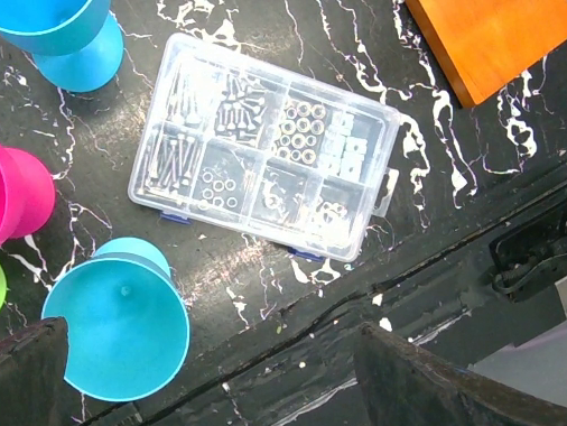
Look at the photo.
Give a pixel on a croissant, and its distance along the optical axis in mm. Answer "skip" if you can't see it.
skip
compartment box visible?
yes
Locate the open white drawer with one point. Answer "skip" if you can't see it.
skip
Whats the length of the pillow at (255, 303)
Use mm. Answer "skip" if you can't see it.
skip
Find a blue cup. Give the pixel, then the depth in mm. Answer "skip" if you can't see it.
(120, 318), 342 mm
